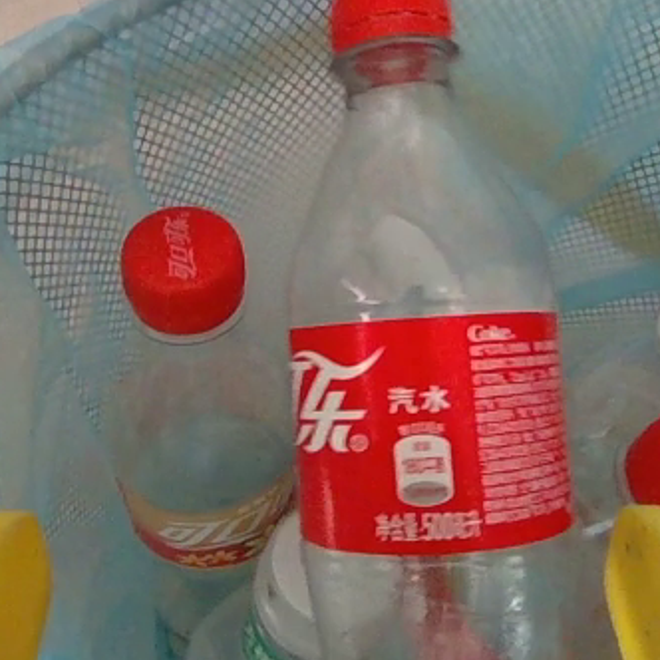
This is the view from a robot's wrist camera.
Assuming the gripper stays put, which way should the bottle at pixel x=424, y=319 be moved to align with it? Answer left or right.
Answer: left
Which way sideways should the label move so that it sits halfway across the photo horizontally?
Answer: left
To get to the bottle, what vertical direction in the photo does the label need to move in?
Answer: up
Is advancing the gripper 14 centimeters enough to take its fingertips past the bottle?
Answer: yes
